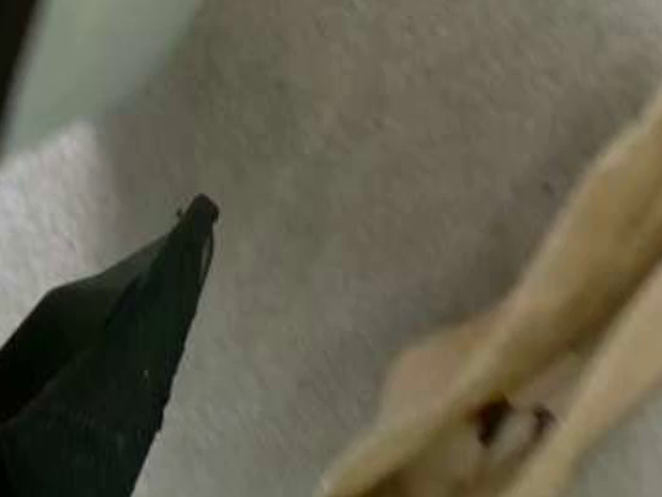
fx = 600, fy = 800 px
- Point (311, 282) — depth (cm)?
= 31.0
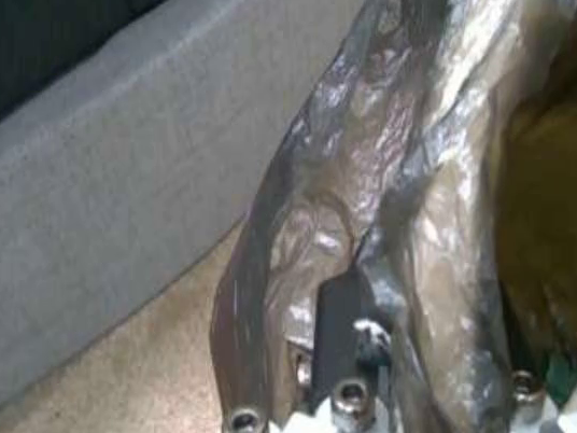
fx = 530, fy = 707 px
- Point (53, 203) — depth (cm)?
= 42.0
